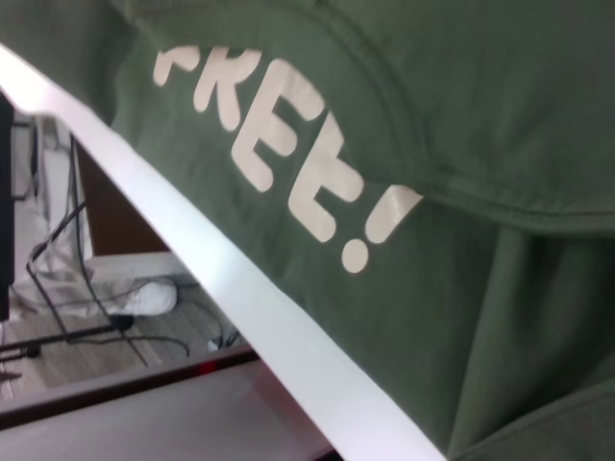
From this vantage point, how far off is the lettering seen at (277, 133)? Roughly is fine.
0.25 m.

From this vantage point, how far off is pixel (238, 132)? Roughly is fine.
0.27 m.

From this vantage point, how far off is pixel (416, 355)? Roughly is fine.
0.21 m.

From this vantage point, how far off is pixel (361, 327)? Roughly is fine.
0.23 m.

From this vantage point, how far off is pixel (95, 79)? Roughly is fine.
0.32 m.

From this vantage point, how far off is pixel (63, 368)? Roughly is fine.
1.57 m.

